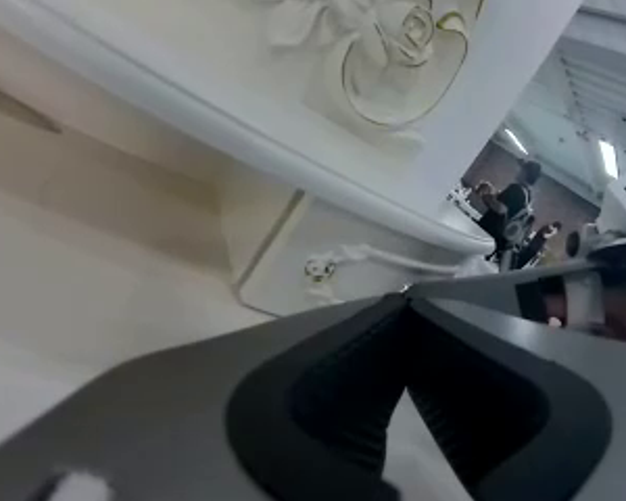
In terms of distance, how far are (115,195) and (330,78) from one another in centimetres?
16.6

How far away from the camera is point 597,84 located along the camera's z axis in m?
2.078

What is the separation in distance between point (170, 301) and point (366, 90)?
0.677 ft

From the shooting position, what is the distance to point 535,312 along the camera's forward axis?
0.445 feet

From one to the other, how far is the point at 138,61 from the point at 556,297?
0.653 feet

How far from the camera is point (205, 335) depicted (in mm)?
159

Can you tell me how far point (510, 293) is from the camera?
142 mm

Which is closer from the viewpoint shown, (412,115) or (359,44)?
(359,44)

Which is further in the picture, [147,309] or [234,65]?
[234,65]

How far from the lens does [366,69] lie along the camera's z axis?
22.1 cm

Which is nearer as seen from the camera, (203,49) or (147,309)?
(147,309)

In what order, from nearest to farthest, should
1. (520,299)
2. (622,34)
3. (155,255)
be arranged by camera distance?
(520,299)
(155,255)
(622,34)

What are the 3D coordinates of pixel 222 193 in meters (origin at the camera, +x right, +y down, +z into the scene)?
(-0.068, -0.040, 0.238)

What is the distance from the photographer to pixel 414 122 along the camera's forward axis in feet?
0.883

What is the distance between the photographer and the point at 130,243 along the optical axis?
0.170 m

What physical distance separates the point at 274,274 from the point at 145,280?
64 mm

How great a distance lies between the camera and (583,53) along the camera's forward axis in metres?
1.745

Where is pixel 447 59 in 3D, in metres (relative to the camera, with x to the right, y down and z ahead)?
(0.118, -0.172, 0.232)

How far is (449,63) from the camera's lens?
0.771ft

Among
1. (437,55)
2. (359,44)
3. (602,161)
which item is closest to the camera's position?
(359,44)

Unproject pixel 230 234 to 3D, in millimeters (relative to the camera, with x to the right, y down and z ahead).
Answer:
(-53, -9, 211)

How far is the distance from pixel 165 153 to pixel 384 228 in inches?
6.56

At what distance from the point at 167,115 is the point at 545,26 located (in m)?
0.483
